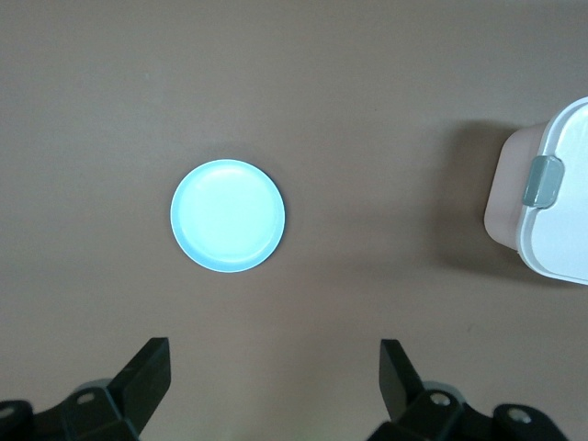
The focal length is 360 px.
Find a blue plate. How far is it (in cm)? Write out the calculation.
Position in the image: (227, 206)
Endpoints: (171, 216), (284, 216)
Span in pixels = 284 - 171 = 113 px
Actual span: about 18.6 cm
Depth = focal length * actual span / span in pixels = 360 * 18.6 / 113 = 59.3 cm
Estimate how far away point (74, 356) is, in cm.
62.5
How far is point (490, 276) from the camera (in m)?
0.63
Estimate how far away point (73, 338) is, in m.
0.62
